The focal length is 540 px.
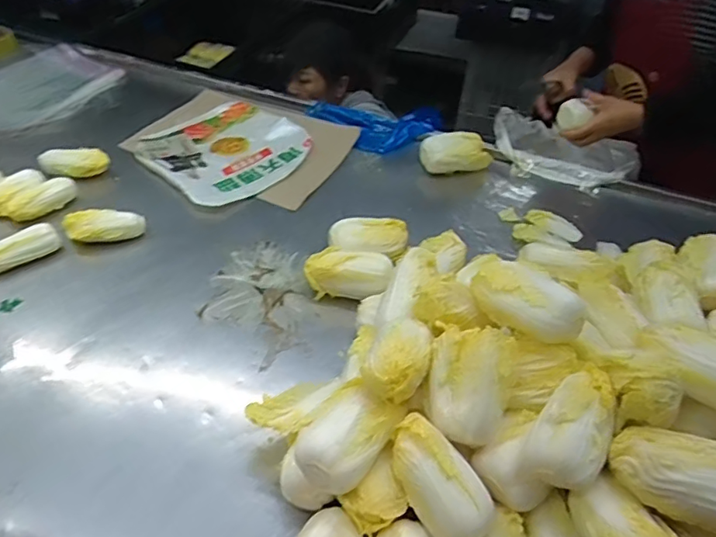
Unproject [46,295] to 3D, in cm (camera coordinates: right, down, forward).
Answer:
(-48.2, 4.1, 83.6)

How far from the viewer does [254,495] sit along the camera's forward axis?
24.72 inches

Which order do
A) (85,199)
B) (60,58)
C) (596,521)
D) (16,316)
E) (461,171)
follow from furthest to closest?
1. (60,58)
2. (461,171)
3. (85,199)
4. (16,316)
5. (596,521)

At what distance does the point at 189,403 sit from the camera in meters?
0.708

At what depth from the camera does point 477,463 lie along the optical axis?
23.42 inches

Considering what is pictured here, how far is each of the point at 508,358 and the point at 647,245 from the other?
47.7 centimetres

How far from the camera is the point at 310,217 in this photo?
1.030m

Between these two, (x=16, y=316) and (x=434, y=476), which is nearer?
(x=434, y=476)

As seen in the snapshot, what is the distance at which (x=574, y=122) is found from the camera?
1106 millimetres

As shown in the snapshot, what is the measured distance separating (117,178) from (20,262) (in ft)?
0.835

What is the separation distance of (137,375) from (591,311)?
0.610 m

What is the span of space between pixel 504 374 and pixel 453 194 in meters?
0.577

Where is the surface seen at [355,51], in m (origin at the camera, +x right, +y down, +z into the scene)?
(-0.006, -0.604, 1.509)

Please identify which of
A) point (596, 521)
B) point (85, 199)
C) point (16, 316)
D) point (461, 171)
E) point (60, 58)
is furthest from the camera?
point (60, 58)

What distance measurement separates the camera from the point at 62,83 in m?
1.309

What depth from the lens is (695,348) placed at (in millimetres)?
609

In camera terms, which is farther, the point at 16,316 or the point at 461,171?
the point at 461,171

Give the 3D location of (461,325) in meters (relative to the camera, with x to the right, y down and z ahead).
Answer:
(0.126, 0.069, 0.656)

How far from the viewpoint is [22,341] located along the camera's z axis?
2.538 feet

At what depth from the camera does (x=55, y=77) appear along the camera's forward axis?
51.76 inches

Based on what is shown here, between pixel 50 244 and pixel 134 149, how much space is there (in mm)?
303

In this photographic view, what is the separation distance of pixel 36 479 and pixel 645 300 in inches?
32.22

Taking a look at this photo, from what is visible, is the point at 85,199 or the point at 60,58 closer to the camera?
the point at 85,199
